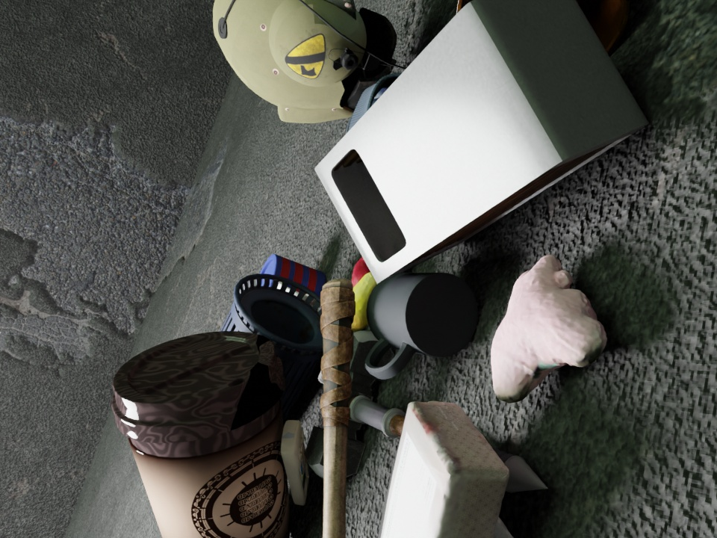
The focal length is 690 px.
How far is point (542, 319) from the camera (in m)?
0.444
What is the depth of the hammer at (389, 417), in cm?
58.0
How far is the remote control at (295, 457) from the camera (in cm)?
72.4
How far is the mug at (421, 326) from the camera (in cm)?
60.1
